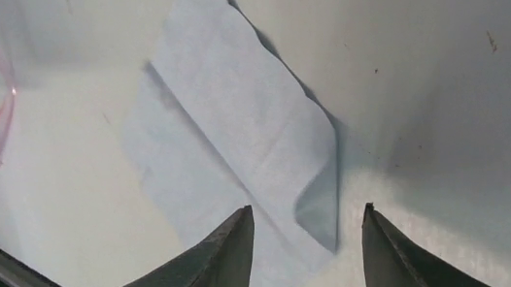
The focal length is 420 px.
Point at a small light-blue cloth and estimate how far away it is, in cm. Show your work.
Location: (229, 139)
Edge pixels: (153, 58), (324, 264)
Size in pixels = √((324 - 153)² + (264 - 58)²) = 268 px
Physical size ≈ 13.6 cm
Distance from the camera = focal length · physical size / size in pixels = 420 · 13.6 / 268 = 21.3 cm
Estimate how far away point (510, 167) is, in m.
0.131
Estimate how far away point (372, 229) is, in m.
0.125
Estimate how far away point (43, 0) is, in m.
0.267
